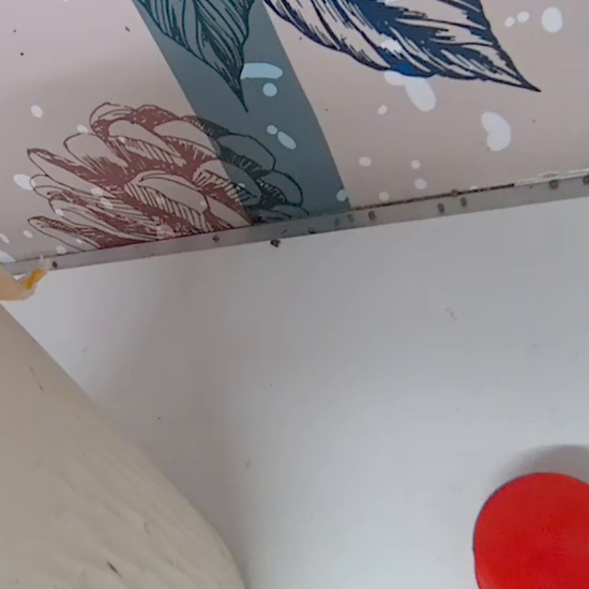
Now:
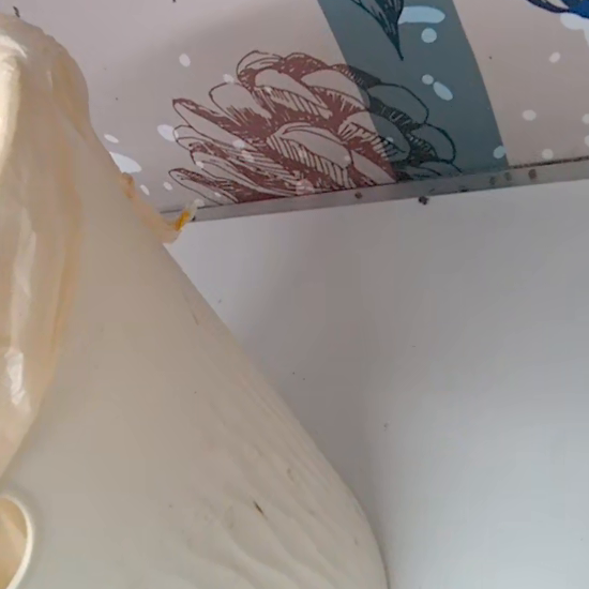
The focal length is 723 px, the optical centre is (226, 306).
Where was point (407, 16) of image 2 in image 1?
[248, 72]
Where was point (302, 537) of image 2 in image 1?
[161, 588]
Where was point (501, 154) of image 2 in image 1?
[343, 197]
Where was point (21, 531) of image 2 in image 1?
out of view
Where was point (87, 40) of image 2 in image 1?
out of view
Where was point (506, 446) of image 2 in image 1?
[356, 475]
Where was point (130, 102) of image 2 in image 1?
out of view
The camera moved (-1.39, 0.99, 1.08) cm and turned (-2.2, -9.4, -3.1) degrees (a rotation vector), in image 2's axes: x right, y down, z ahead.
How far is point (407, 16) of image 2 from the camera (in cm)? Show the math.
Match in image 1: (248, 72)
Lens distortion: small, but non-square pixels can throw off triangulation
Estimated depth ≈ 46.5 cm
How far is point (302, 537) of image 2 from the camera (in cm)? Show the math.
Match in image 1: (161, 588)
Lens distortion: small, but non-square pixels can throw off triangulation
Estimated depth ≈ 29.3 cm
